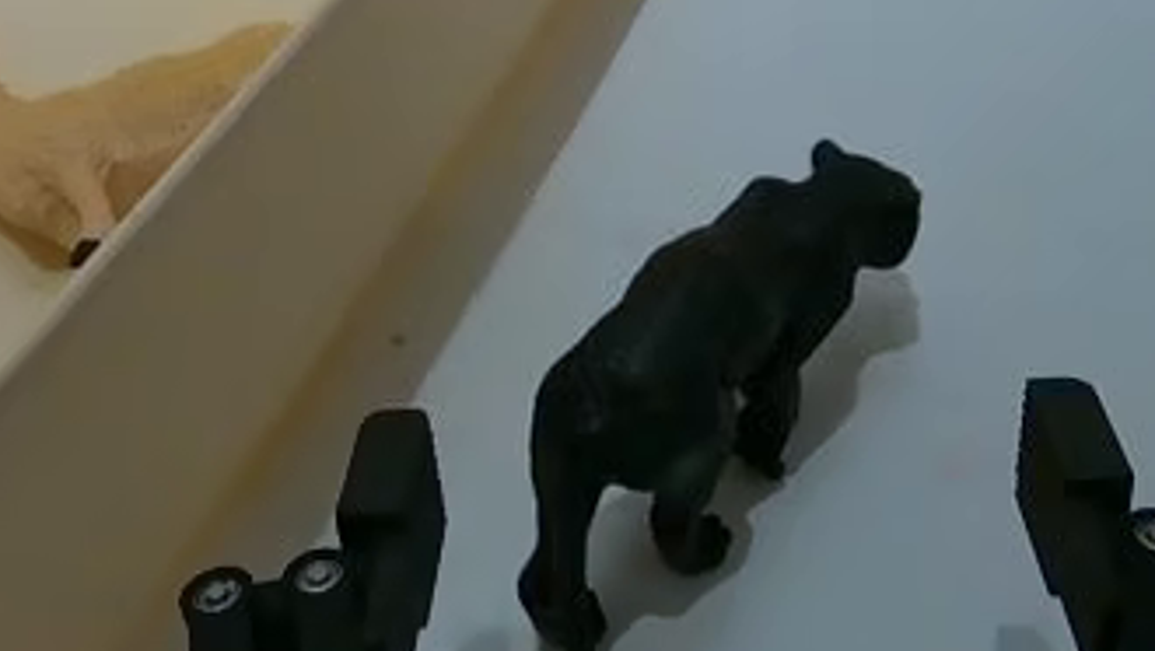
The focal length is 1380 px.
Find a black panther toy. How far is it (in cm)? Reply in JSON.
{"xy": [701, 358], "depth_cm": 19.2}
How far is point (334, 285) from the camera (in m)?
0.232
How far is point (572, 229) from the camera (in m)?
0.275
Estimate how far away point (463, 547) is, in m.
0.222
